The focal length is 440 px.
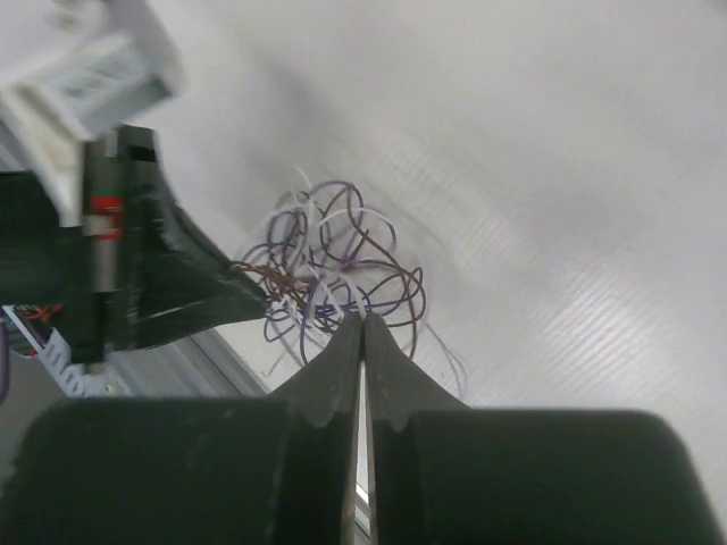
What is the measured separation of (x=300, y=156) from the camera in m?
0.314

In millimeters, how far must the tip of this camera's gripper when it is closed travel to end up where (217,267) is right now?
117

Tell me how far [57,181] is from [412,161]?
0.198 metres

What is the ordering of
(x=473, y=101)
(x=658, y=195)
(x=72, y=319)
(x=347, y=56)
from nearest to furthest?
1. (x=72, y=319)
2. (x=658, y=195)
3. (x=473, y=101)
4. (x=347, y=56)

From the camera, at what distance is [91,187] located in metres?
0.163

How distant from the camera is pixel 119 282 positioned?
0.187m

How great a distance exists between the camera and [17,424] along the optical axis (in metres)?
0.431

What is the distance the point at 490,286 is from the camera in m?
0.277

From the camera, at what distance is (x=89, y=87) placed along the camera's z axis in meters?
0.140

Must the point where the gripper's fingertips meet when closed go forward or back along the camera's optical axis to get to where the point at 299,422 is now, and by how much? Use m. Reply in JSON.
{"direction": "back", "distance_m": 0.112}

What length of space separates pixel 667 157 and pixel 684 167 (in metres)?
0.010

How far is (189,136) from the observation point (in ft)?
1.125

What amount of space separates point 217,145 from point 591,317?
285 millimetres

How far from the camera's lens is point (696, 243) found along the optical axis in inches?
9.53

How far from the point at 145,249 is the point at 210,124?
174mm

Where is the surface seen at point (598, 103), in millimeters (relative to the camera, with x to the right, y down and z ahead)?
(130, -97, 255)

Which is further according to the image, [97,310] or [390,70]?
[390,70]

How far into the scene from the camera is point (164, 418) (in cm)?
3.3

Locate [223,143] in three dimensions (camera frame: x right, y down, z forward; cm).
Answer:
(-11.3, -9.8, 33.3)

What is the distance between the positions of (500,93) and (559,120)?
0.039m

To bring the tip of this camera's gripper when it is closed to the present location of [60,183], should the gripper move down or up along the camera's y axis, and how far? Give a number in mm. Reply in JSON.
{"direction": "up", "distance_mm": 49}

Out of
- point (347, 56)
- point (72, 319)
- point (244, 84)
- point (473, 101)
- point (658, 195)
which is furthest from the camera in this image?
point (244, 84)

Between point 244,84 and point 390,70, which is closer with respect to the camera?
point 390,70

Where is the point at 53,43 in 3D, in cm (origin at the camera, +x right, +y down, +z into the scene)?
(-9.6, -6.9, 13.0)

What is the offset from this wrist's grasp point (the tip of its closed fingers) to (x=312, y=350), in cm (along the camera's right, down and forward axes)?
(-4.1, 3.7, 16.9)

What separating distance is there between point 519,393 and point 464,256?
9.2 cm

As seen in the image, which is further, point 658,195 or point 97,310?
point 658,195
